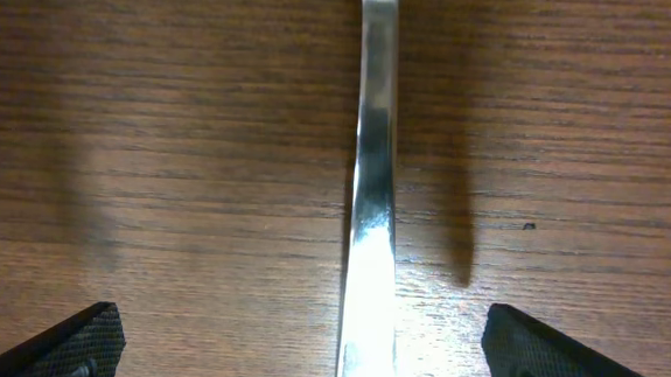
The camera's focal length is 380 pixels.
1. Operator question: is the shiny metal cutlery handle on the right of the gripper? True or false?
true
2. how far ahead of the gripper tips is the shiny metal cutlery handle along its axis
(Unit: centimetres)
0.7 centimetres
